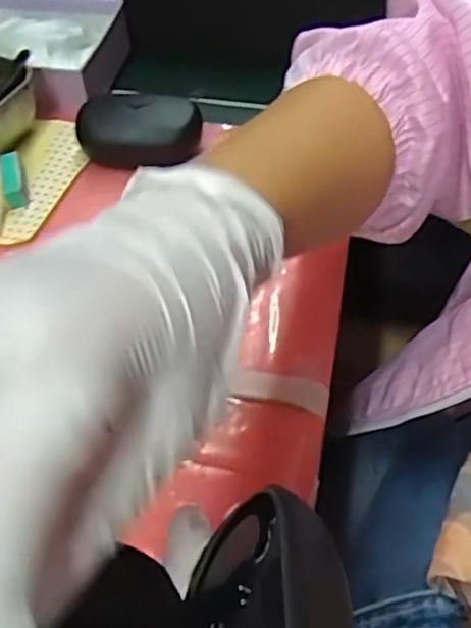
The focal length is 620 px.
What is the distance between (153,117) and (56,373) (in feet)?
1.043

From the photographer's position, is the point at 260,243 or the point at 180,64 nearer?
the point at 260,243

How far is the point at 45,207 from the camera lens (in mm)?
404

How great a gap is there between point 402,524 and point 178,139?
0.278m

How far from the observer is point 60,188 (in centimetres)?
41.5

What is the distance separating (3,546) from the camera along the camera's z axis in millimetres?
126

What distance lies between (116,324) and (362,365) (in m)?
0.500

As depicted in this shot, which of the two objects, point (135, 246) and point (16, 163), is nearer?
point (135, 246)

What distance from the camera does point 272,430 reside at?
0.315 metres

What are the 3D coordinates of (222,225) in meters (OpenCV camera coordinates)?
(-0.004, -0.027, 0.188)

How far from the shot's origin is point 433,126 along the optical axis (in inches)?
10.36

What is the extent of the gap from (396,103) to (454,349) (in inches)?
4.40

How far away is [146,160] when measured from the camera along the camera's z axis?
0.423 m

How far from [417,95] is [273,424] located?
169 millimetres

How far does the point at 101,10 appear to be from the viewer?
51.0 centimetres

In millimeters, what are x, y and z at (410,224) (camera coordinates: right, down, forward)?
(87, -44, 306)

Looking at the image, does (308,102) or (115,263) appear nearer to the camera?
(115,263)

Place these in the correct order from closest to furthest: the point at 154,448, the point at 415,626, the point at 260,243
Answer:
the point at 154,448
the point at 260,243
the point at 415,626

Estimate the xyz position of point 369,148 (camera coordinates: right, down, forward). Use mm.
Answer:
(58, -71, 263)

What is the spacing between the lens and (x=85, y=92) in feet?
1.526

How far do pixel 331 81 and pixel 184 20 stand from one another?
29.3 cm

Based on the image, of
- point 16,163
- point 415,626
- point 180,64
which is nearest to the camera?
point 415,626

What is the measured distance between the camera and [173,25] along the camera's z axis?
0.512 meters
